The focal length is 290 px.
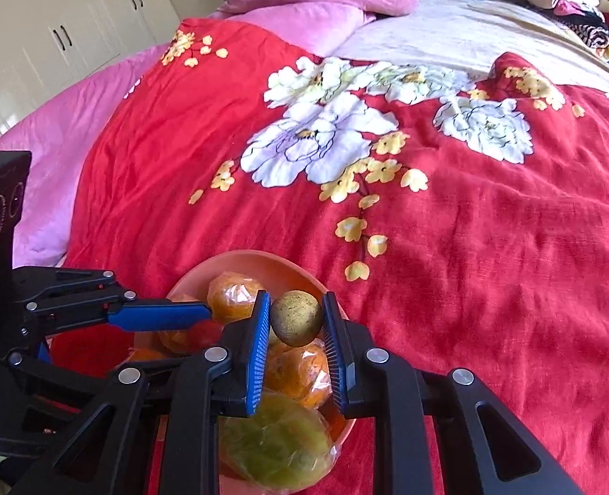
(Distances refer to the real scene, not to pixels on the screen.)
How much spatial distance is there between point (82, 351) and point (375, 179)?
0.30 metres

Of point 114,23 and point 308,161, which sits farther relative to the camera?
point 114,23

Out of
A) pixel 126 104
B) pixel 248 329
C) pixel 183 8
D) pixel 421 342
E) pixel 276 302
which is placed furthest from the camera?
pixel 183 8

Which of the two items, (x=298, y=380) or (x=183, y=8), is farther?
(x=183, y=8)

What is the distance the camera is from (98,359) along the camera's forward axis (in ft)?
0.61

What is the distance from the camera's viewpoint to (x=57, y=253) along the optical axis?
312mm

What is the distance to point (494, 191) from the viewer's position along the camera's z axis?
168 millimetres

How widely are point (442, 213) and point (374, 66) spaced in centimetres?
30.4

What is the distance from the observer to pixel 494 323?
0.13 meters

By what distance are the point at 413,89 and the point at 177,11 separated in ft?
9.35

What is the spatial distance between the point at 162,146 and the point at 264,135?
145mm

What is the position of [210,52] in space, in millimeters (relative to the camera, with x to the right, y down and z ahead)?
(-134, -278, 323)

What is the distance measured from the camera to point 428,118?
9.54 inches

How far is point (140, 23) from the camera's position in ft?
5.24

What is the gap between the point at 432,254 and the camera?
16.3 centimetres

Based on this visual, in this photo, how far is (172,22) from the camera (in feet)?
6.07

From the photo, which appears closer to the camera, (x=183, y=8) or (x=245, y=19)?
(x=245, y=19)

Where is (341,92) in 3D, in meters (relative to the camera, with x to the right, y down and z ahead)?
(0.047, -0.192, 0.316)

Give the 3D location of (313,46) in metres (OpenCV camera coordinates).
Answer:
(0.019, -0.366, 0.430)

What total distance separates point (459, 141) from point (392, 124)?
0.257 ft

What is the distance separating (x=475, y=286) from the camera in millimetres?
141

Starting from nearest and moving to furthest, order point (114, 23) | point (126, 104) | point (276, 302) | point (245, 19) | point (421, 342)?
point (276, 302), point (421, 342), point (126, 104), point (245, 19), point (114, 23)

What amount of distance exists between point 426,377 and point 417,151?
0.606 feet
